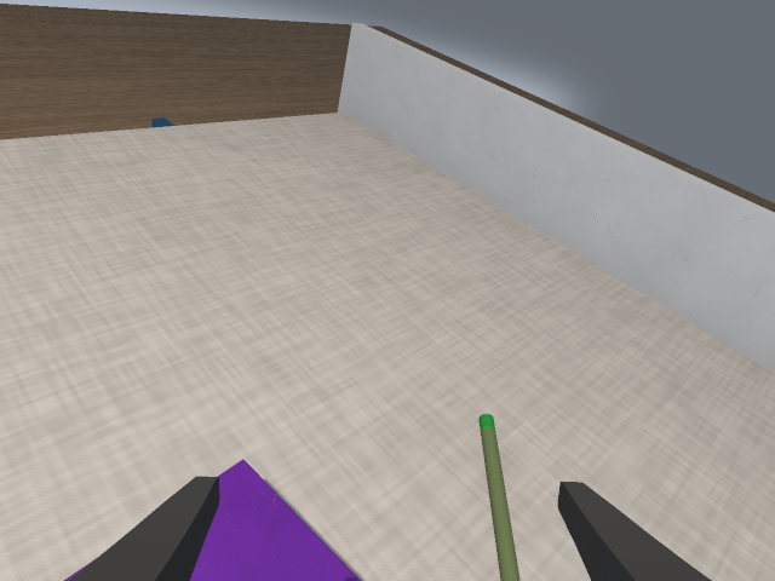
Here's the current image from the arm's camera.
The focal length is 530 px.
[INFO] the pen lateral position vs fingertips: right by 7 centimeters
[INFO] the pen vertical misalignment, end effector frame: down by 13 centimeters
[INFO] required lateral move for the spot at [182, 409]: left
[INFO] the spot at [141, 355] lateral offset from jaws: left by 16 centimeters
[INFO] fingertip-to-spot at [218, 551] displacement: left by 7 centimeters, then down by 10 centimeters, then forward by 10 centimeters
